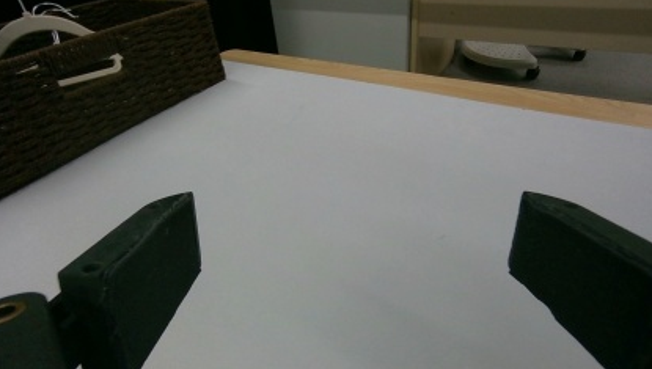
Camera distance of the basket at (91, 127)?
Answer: About 41.9 cm
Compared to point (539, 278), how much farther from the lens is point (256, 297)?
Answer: About 15.4 cm
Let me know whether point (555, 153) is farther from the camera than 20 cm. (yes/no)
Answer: Yes
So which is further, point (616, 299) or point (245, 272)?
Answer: Point (245, 272)
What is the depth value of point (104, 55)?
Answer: About 40.4 cm
